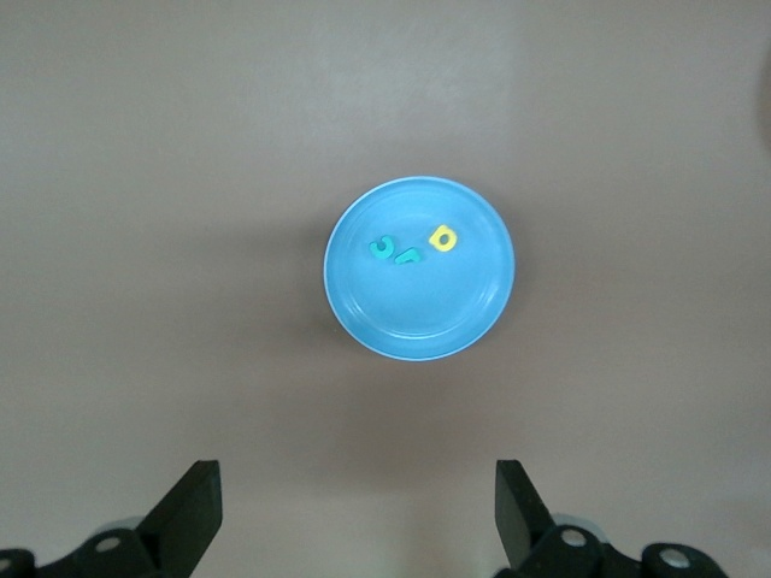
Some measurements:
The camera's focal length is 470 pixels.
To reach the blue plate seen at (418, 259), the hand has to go right.
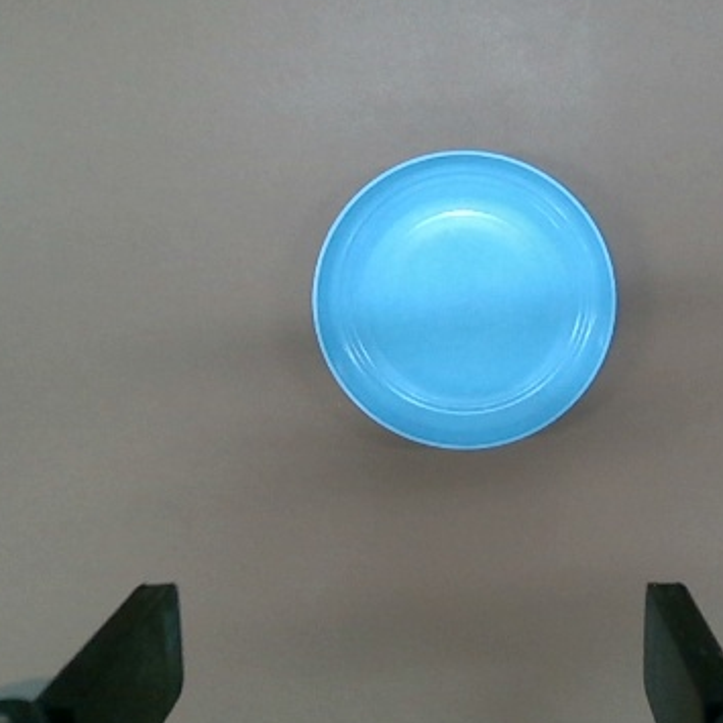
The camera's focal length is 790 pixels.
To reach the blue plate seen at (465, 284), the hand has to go right.
